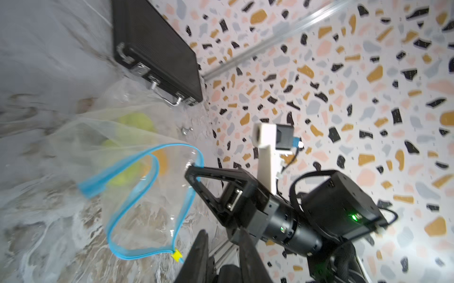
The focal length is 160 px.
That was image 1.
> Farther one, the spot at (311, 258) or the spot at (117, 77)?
spot at (117, 77)
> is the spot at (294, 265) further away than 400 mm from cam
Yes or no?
Yes.
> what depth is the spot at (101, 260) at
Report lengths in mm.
263
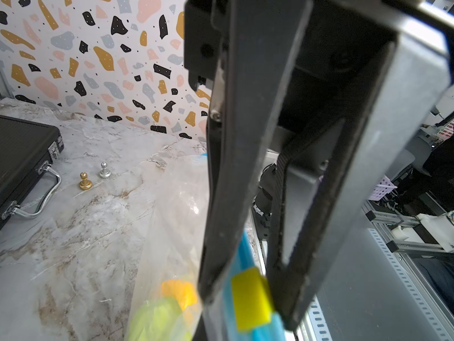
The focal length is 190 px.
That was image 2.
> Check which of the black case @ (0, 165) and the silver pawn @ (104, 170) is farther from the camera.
silver pawn
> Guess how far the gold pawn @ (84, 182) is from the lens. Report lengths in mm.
422
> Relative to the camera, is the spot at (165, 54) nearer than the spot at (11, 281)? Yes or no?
No.
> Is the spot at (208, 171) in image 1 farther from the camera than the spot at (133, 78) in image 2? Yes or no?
No.
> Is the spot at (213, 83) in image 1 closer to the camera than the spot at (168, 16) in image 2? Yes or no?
No.
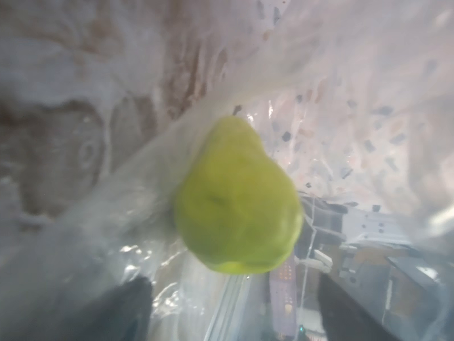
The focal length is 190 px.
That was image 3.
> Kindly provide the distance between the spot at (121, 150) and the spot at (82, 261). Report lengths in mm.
39
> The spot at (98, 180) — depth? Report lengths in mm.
70
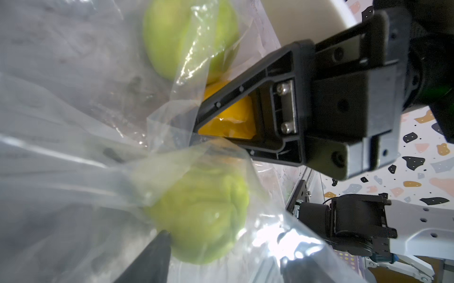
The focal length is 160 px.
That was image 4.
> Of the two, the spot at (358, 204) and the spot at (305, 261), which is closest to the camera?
spot at (305, 261)
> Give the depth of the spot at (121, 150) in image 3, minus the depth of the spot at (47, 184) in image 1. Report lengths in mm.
-149
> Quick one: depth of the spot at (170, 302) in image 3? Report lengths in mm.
113
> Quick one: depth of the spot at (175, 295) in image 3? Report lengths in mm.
118
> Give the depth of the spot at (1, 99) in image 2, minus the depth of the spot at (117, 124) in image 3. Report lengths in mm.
472
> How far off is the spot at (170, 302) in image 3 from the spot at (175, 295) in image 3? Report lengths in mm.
5
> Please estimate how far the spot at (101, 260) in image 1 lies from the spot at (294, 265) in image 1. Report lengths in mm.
643
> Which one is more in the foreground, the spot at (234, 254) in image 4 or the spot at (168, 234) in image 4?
spot at (168, 234) in image 4
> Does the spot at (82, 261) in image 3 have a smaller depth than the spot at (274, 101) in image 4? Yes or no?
Yes.
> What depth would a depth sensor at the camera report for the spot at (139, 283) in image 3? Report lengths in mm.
88
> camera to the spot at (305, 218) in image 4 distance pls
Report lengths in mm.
320
